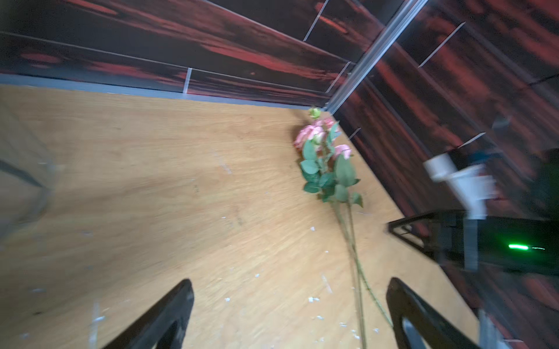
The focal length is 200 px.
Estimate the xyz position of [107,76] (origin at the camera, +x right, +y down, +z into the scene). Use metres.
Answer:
(-0.278, -0.145, 0.304)

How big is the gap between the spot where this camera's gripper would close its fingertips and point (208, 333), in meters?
0.179

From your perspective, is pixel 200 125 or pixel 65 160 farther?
pixel 200 125

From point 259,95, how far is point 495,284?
76.8cm

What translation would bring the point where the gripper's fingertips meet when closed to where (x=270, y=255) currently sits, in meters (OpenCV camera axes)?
(-0.024, 0.062, 0.201)

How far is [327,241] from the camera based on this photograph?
14.62 inches

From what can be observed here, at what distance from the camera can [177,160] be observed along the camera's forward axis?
0.977 feet

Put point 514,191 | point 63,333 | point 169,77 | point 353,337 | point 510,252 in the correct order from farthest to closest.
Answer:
point 514,191
point 169,77
point 353,337
point 510,252
point 63,333

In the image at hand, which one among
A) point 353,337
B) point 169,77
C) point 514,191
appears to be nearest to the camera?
point 353,337

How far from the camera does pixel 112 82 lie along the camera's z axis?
1.034 ft

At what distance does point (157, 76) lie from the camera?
34.1 cm

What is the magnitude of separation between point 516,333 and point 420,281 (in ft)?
1.011

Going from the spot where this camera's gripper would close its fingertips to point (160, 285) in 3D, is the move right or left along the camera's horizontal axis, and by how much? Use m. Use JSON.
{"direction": "left", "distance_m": 0.136}

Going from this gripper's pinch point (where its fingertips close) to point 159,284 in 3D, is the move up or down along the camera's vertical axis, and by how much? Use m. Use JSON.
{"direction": "down", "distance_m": 0.059}

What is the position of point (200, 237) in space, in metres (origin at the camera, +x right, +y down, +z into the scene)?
(-0.113, 0.075, 0.257)

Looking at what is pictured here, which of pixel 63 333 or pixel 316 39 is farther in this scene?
pixel 316 39

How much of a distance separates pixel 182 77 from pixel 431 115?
2.039ft

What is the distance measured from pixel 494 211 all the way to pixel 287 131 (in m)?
0.544

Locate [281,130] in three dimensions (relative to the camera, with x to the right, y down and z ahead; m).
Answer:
(-0.011, -0.109, 0.489)

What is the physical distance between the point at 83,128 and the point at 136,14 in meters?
0.159

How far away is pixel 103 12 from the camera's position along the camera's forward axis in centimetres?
24.4

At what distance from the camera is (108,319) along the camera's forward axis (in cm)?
17.9

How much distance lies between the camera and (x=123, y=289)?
7.65 inches

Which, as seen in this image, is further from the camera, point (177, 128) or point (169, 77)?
point (169, 77)

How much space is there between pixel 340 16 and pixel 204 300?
56.3cm

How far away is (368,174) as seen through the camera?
1.987 ft

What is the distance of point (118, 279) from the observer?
7.72 inches
